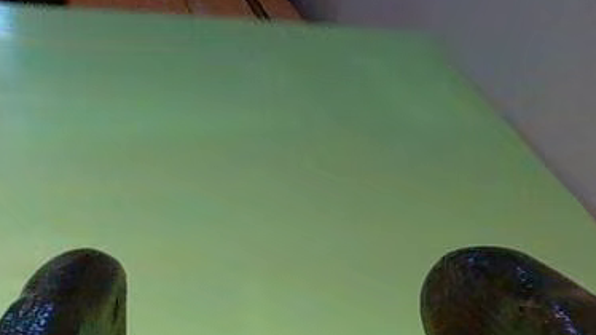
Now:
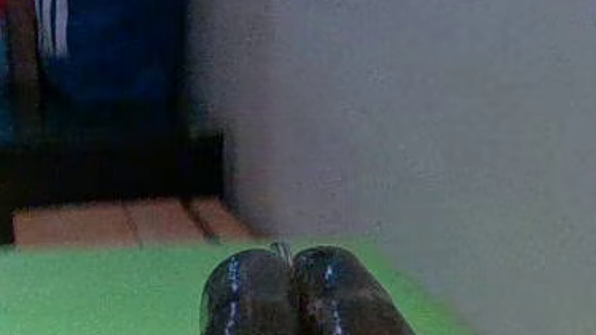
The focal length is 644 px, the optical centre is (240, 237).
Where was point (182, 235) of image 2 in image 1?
[235, 12]
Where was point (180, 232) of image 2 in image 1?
[234, 9]
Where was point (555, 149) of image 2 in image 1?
out of view
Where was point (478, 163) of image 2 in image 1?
out of view
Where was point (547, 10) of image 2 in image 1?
out of view
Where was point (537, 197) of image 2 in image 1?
out of view
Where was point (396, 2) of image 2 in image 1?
out of view
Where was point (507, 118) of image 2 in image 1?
out of view
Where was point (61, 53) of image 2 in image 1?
out of view
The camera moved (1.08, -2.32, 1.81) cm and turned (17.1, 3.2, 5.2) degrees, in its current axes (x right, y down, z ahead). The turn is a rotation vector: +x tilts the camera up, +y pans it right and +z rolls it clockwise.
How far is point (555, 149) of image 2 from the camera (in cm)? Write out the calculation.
Same point in image 1: out of view, so can't triangulate
Depth by eye ≈ 41.3 cm
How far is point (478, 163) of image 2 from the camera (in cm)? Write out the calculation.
Same point in image 1: out of view, so can't triangulate
Depth by eye ≈ 48.0 cm
